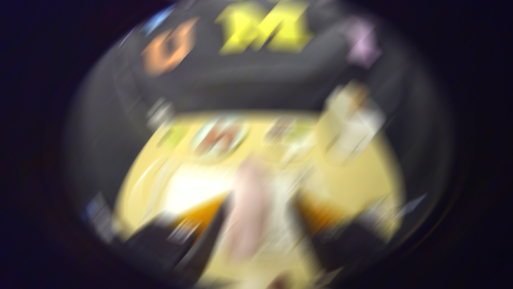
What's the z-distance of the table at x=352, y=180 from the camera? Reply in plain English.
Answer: It's about 32.2 centimetres away.
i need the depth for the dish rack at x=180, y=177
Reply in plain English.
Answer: The camera is 35.7 centimetres from the dish rack at x=180, y=177.
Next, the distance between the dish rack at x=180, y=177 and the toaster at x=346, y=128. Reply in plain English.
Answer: About 54.0 centimetres apart.
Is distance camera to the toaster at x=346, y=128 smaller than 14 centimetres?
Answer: No.
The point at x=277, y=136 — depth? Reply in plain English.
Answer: It's roughly 46.4 centimetres from the lens.
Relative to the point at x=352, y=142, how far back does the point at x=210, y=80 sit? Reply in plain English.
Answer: 17.8 centimetres.
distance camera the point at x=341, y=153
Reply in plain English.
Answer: About 36.7 centimetres.
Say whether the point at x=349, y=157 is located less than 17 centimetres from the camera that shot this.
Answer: No.
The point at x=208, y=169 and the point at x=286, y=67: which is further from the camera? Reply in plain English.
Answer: The point at x=286, y=67 sits farther back.
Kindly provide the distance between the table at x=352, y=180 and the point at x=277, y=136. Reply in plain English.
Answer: Just about 32.0 centimetres.
